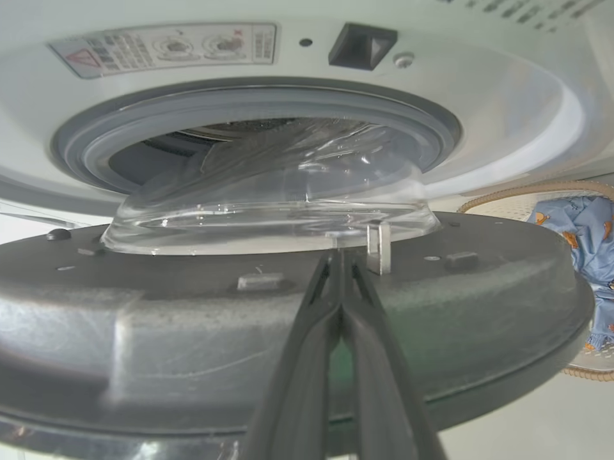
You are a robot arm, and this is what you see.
### How far does the surface at column 530, row 210 lie from the point of view of this shot (centimeters)? A rough figure will do. Write numbers in words.
Forty-four centimetres.

### How far does the surface at column 533, row 185 lie from the point of view of this shot (centimeters)? A rough figure will do. Write numbers in words.
Thirty-five centimetres.

### How far does the surface at column 532, row 214 lie from the point of view of this shot (centimeters)? A rough figure will do. Write numbers in words.
Forty-four centimetres.

